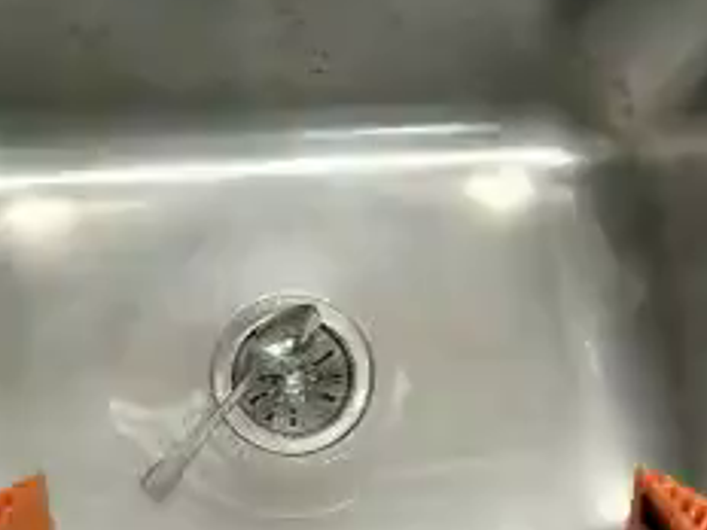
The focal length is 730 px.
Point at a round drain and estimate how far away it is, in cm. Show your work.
Position in the image: (306, 382)
Edge pixels: (211, 376), (370, 376)
Size in pixels = 370 − 211 = 159 px
Real size ≈ 11.4 cm
Depth = focal length × real size / size in pixels = 730 × 11.4 / 159 = 52.3 cm
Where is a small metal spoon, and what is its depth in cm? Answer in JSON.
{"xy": [233, 400], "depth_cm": 51.5}
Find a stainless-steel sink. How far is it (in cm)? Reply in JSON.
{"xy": [35, 278], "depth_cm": 50.6}
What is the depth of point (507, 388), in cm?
53.2
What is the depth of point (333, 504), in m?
0.503
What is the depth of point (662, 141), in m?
0.494
